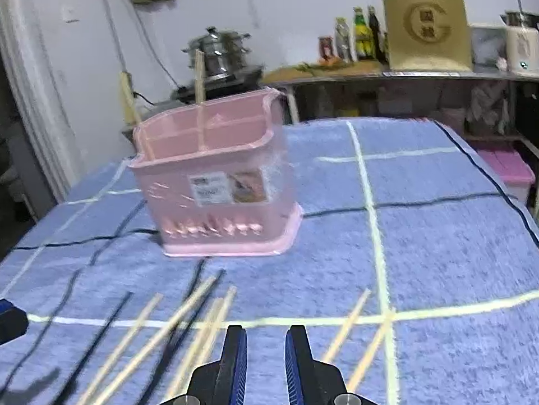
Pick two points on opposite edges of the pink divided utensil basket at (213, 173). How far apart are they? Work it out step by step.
Actual span: about 15.2 cm
Edges: (200, 104), (227, 255)
Span in pixels = sqrt((227 - 200)^2 + (255 - 104)^2) = 153 px
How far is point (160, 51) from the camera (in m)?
1.54
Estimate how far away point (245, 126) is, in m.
0.31
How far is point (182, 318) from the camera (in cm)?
28.3
